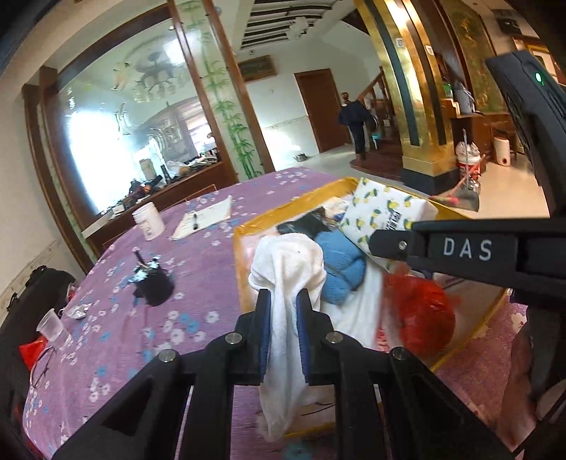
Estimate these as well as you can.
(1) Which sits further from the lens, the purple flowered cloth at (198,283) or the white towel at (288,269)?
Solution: purple flowered cloth
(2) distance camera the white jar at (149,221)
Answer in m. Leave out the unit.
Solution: 0.614
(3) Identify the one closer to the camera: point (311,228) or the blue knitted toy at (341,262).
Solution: blue knitted toy at (341,262)
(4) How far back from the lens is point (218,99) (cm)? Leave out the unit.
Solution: 122.3
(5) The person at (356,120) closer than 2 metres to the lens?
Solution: nope
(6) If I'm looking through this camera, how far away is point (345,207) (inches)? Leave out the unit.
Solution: 12.7
